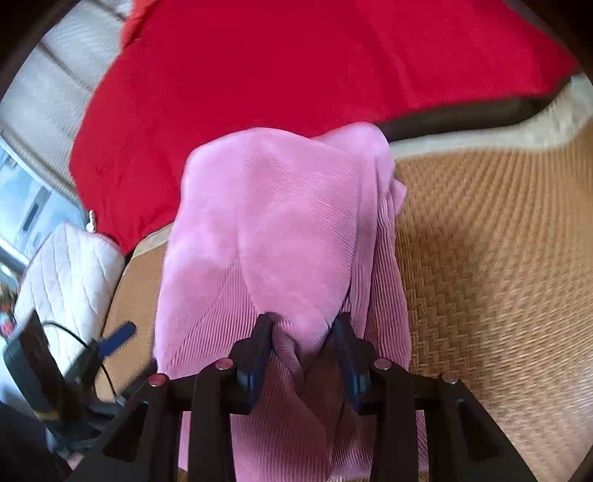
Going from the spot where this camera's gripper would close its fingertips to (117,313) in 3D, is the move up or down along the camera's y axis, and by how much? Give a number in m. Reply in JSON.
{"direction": "down", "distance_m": 0.065}

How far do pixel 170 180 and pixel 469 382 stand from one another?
0.474 m

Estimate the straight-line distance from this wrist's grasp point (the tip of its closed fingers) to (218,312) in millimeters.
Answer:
50

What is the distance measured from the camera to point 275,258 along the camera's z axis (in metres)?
0.134

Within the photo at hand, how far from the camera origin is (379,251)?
0.139m

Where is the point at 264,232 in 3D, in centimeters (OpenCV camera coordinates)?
(-2.2, -1.8, 14.2)

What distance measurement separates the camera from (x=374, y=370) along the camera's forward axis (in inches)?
2.85

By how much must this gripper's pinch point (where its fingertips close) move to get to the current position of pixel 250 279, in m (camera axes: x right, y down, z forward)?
(-0.031, -0.026, 0.005)

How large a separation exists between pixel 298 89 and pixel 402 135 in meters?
0.127

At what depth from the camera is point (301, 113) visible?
0.724ft

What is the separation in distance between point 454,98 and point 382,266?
0.207m

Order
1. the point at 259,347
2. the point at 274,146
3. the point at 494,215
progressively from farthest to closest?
the point at 274,146 > the point at 494,215 > the point at 259,347

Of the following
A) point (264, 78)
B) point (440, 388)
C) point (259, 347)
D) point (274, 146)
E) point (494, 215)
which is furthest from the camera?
point (264, 78)

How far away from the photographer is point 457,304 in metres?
0.104

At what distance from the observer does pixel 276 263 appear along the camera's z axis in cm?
13.2

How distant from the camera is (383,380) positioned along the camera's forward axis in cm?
6.8

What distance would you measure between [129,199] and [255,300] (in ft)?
1.693

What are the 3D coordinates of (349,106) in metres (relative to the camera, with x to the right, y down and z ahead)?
(0.053, -0.164, 0.199)

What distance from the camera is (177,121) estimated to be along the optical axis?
28.9 cm

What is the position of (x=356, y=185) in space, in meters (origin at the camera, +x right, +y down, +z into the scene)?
(0.039, -0.052, 0.149)

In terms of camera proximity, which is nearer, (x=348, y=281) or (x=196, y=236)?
(x=348, y=281)

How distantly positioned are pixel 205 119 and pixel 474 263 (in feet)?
1.186

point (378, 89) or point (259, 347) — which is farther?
point (378, 89)

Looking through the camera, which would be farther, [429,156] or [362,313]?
[429,156]

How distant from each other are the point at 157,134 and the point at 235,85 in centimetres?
20.1

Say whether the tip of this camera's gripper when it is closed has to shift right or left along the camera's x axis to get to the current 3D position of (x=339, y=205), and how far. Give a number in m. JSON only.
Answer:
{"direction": "right", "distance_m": 0.024}

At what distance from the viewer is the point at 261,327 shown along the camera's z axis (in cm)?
10.4
